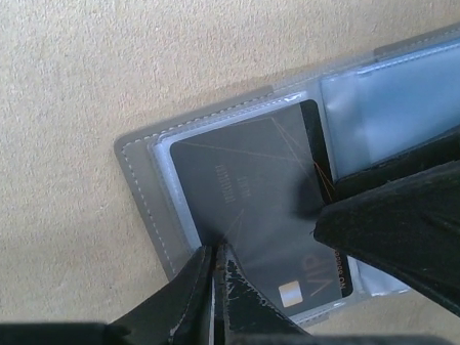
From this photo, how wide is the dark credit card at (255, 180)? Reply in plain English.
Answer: To fit around the dark credit card at (255, 180), the fingers should spread 2.1 in.
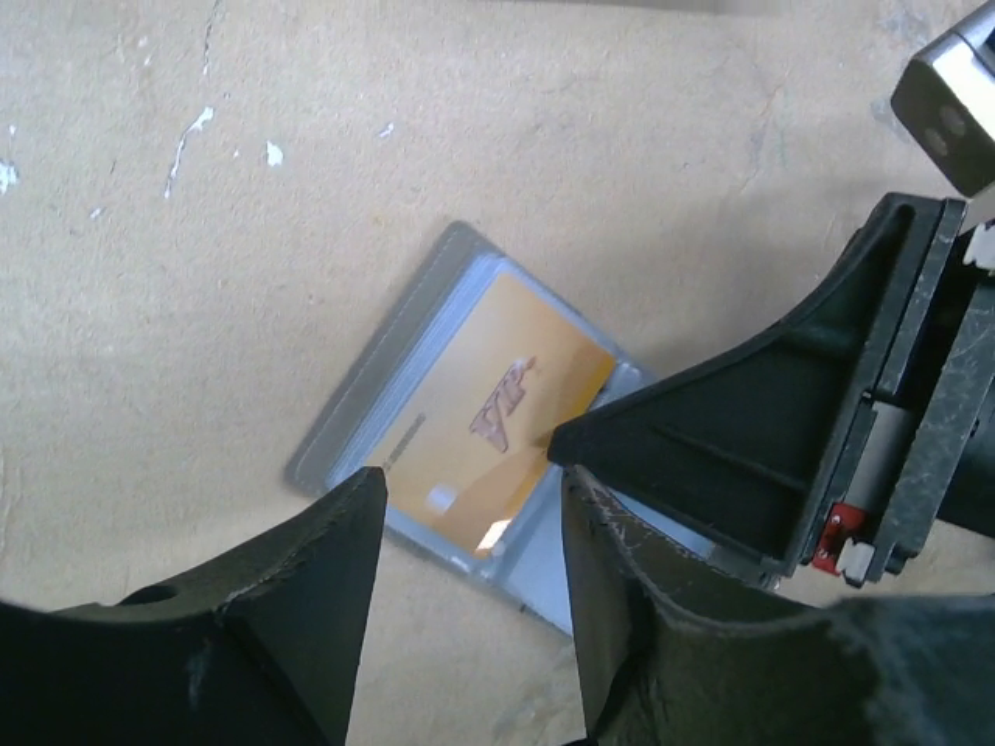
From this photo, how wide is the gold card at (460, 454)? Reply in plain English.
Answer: To fit around the gold card at (460, 454), the fingers should spread 2.0 in.
